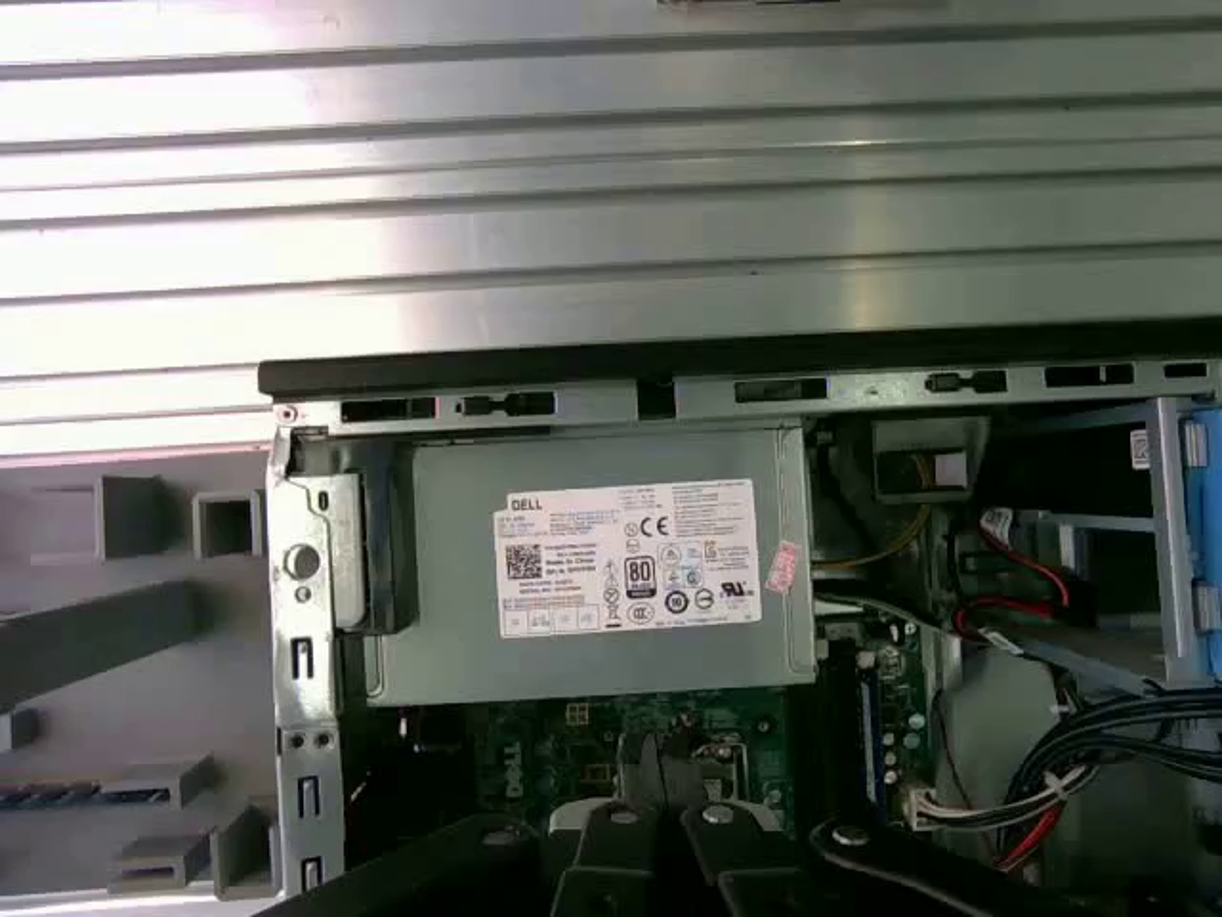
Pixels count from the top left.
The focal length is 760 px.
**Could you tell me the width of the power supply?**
0.077 m

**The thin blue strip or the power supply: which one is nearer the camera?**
The power supply

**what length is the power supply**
0.115 m

